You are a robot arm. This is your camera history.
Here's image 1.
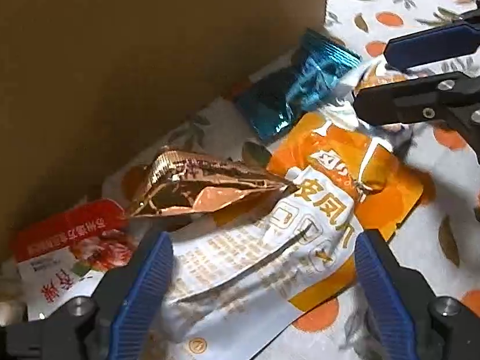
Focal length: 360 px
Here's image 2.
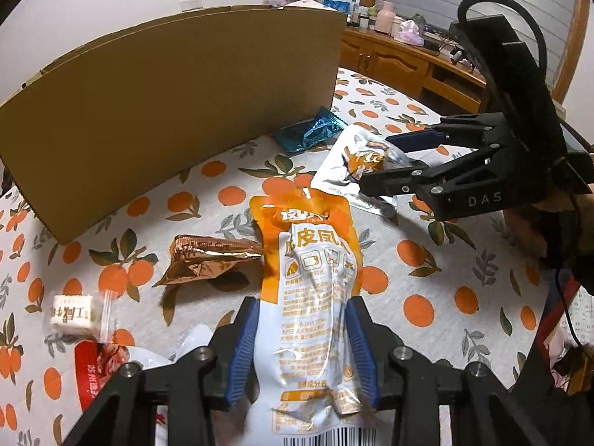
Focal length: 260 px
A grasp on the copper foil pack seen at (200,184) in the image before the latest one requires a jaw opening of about 0.9 inches.
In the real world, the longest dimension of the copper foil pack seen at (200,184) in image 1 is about 2.2 inches.
